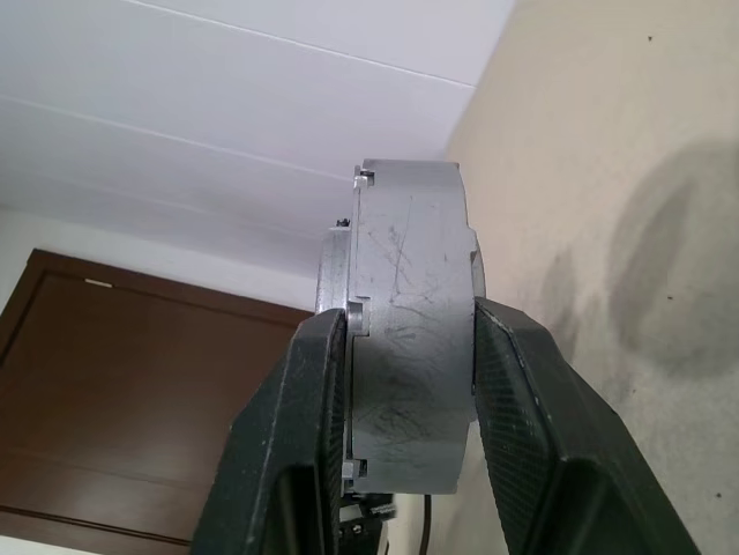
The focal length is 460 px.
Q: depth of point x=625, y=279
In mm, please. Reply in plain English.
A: Along the camera's viewing axis, point x=625, y=279 is 219 millimetres out.
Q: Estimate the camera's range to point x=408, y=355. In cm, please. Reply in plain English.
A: The distance between the lens and point x=408, y=355 is 9.1 centimetres.
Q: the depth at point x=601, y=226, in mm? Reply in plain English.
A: Point x=601, y=226 is at a depth of 252 millimetres.
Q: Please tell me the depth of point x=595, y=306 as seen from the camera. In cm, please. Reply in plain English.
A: Seen from the camera, point x=595, y=306 lies at a depth of 23.9 centimetres.
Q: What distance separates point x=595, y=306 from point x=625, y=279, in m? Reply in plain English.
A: The segment joining point x=595, y=306 and point x=625, y=279 has a length of 0.025 metres.
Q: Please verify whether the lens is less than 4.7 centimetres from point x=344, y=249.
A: no
